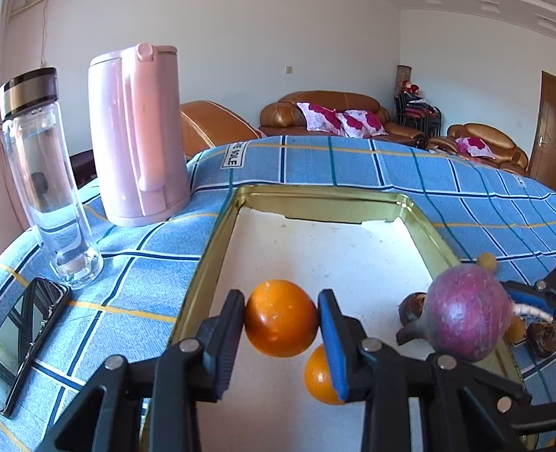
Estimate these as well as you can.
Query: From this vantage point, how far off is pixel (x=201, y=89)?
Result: Around 82.9 inches.
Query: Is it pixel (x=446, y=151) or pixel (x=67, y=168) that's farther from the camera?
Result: Pixel (x=446, y=151) is more distant.
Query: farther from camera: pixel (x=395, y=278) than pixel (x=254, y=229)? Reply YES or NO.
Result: NO
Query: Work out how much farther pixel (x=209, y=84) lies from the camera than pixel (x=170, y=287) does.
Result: Depth difference is 75.5 inches.
